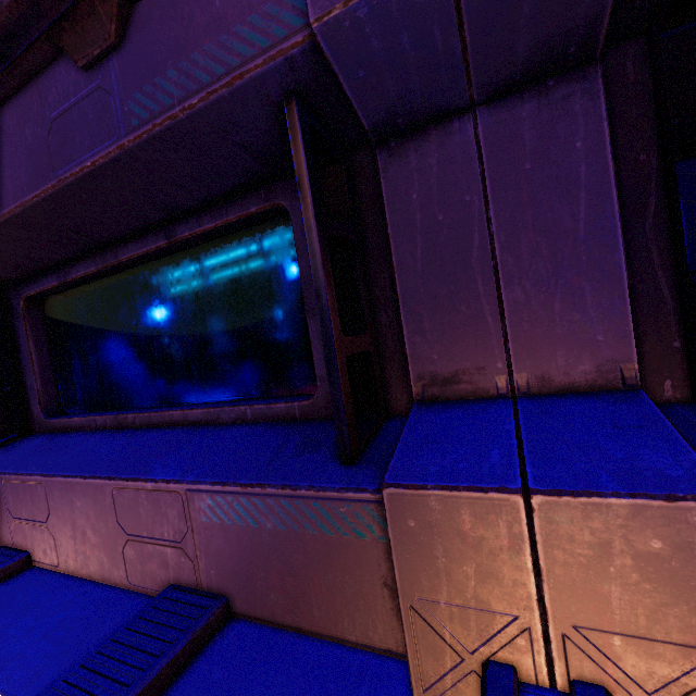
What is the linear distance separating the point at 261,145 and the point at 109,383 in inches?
98.8

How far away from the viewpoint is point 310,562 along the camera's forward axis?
147 cm

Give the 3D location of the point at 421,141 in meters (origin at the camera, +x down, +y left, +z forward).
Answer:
(-0.90, -0.32, 1.53)

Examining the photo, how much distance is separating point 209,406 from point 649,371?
2388mm

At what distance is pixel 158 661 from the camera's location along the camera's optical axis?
1377mm

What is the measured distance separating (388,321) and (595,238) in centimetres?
91

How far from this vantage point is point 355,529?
137 centimetres

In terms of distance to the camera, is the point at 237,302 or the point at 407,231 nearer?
the point at 407,231

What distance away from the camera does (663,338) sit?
1343mm

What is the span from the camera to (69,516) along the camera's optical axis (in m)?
2.21

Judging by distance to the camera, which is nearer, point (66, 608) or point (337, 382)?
point (337, 382)

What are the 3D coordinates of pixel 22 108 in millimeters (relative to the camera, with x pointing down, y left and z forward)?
(-1382, 1877, 2006)

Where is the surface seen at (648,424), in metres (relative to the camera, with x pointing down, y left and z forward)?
(0.24, -0.95, 1.10)

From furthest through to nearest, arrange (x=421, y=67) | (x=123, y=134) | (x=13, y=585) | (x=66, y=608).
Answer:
(x=13, y=585), (x=66, y=608), (x=123, y=134), (x=421, y=67)

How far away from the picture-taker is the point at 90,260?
273cm

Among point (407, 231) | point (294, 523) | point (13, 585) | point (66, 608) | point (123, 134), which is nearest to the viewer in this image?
point (294, 523)

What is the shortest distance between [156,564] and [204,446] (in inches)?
25.6

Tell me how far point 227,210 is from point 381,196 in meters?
0.99

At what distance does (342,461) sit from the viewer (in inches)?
59.9

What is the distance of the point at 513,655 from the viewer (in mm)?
1029

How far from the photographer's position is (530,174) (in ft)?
4.50

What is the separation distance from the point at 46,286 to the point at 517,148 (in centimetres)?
367

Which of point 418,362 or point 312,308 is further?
point 312,308
